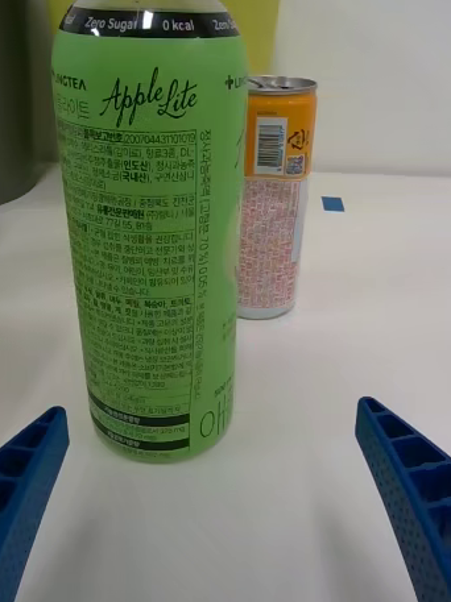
**Question:** Quick one: depth of the point at (231,103)?
**Answer:** Its depth is about 15.2 cm.

**Question:** Quick one: depth of the green bottle at (150,175)?
**Answer:** Its depth is about 15.0 cm.

**Question:** Quick one: depth of the point at (383,82)?
**Answer:** Its depth is about 52.7 cm.

**Question:** Quick one: depth of the point at (216,451)?
**Answer:** Its depth is about 22.6 cm.

**Question:** Quick one: depth of the point at (300,535)?
**Answer:** Its depth is about 19.3 cm.

**Question:** Quick one: depth of the point at (431,149)?
**Answer:** Its depth is about 56.4 cm.

**Question:** From the viewpoint of this shot, is the point at (330,538) under 10 cm away? Write 1 for yes and 0 for no.
**Answer:** 0

